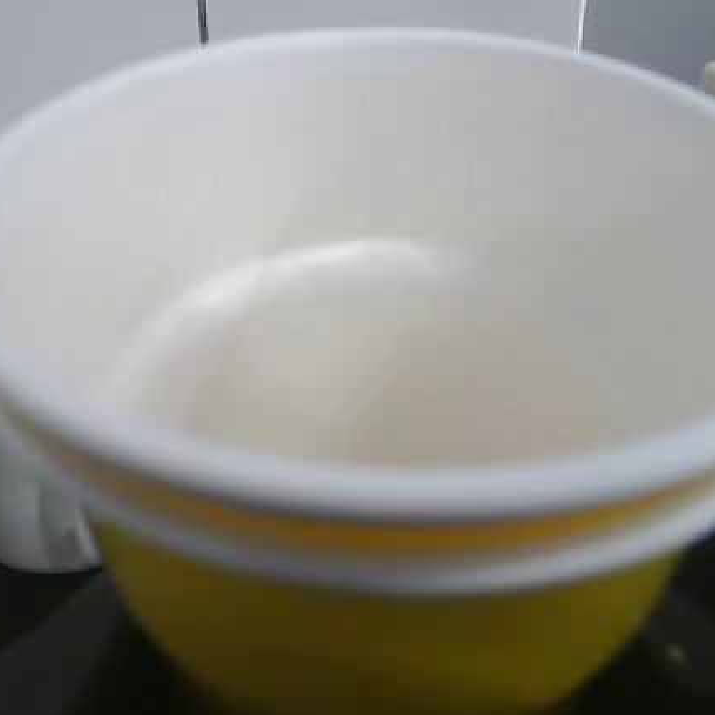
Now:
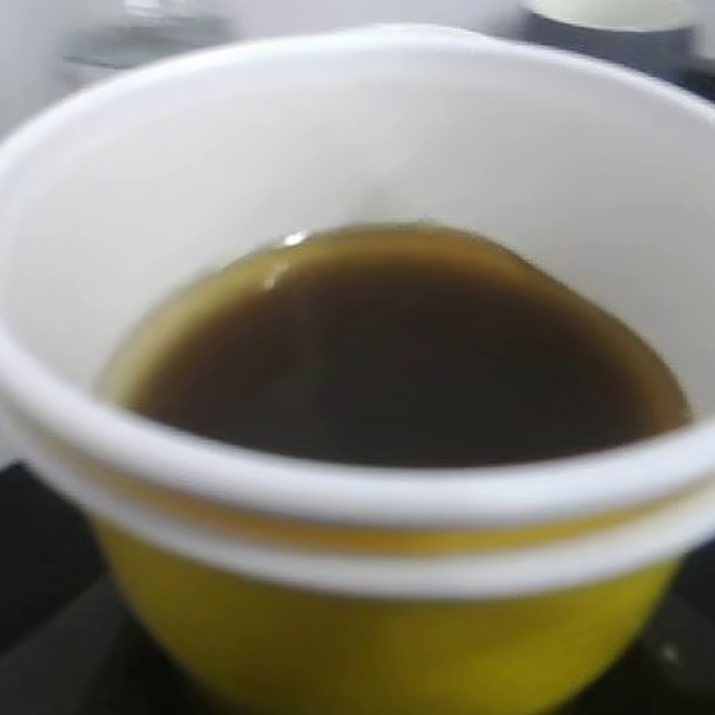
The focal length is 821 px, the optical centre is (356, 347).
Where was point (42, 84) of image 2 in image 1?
out of view
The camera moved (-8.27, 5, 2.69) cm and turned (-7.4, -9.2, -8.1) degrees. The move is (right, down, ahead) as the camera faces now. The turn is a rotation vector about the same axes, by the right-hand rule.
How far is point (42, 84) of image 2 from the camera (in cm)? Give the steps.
In image 1: out of view, so can't triangulate
Depth ~ 32.1 cm
